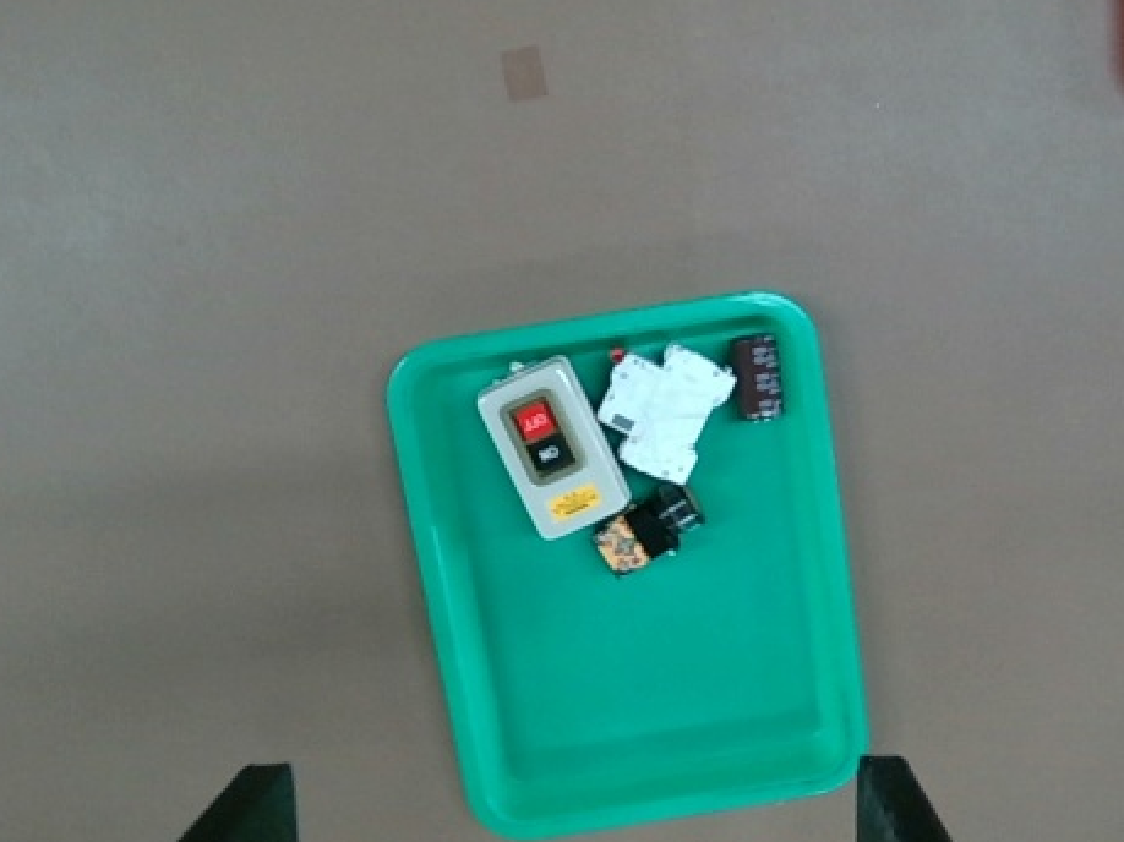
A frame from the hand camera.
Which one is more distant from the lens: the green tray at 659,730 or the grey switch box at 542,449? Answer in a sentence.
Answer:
I'd go with the green tray.
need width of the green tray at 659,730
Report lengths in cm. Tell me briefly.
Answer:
About 26.5 centimetres, judging by the image.
